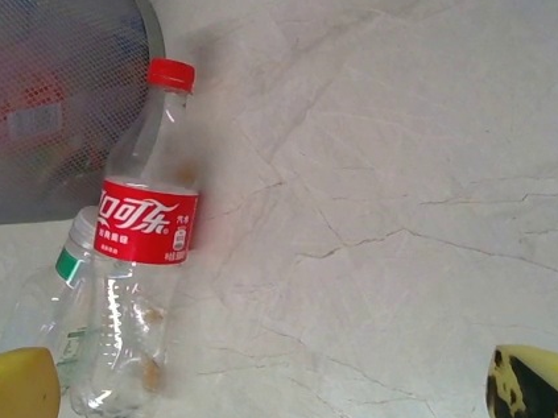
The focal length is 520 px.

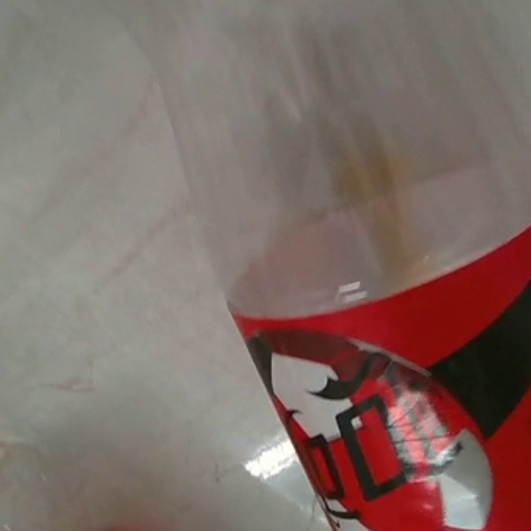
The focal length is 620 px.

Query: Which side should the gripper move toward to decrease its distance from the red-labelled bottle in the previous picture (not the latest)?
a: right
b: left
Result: b
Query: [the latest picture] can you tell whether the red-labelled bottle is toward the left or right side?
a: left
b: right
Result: b
